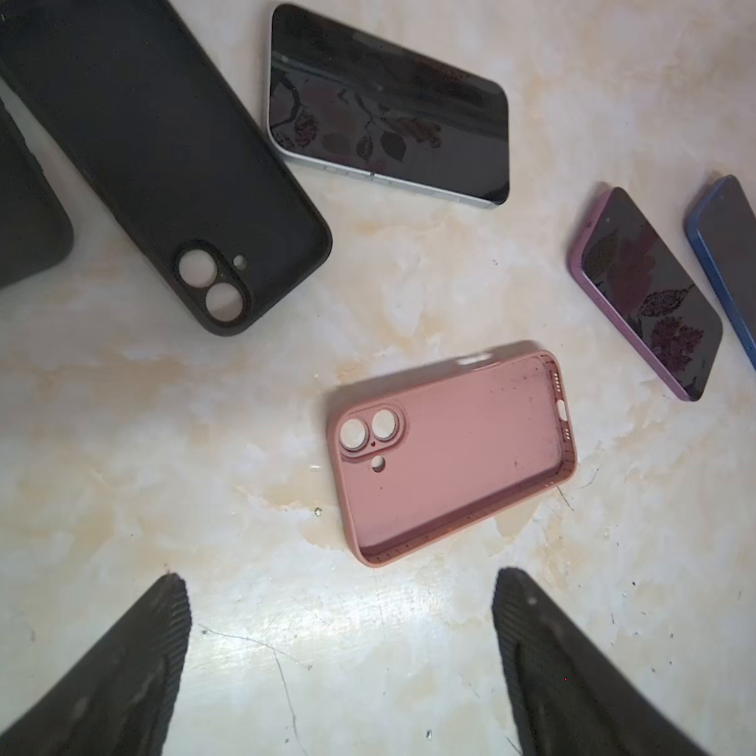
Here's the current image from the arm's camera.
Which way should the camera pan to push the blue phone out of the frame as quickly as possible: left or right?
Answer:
Left
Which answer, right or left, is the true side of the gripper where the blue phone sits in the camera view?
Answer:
Right
